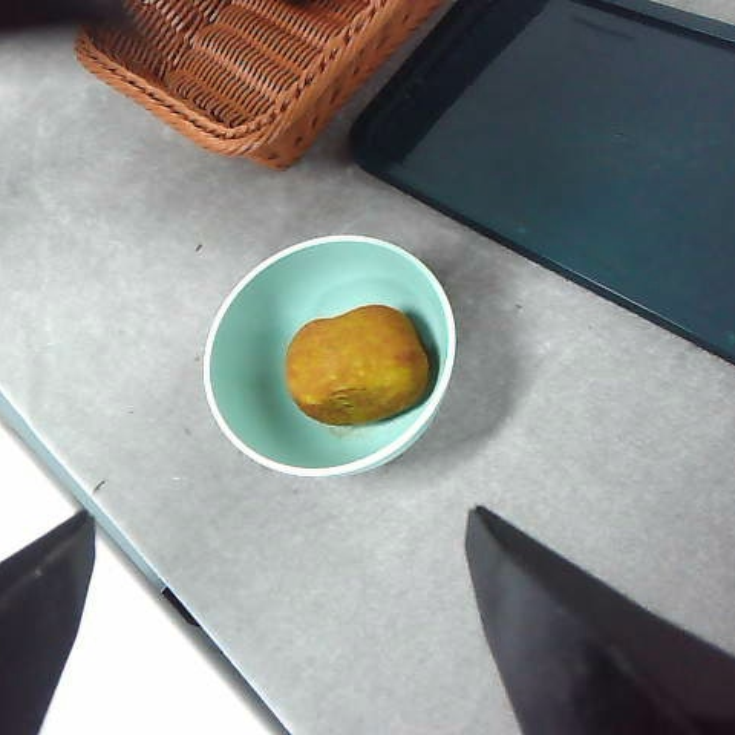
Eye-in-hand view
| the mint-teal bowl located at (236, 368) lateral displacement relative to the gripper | 2.2 centimeters left |
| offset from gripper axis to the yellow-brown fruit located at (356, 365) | 3.4 centimeters right; 4.1 centimeters down |
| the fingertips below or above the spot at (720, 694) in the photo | above |
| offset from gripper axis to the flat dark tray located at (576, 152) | 15.8 centimeters right; 4.4 centimeters up |
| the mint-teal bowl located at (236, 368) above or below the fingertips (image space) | above |
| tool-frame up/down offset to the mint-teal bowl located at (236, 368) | 5.3 centimeters down |
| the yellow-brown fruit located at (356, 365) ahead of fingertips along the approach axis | 18.9 centimeters |
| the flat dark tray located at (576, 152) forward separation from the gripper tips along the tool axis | 28.3 centimeters |
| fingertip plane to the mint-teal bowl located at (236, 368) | 21.6 centimeters |
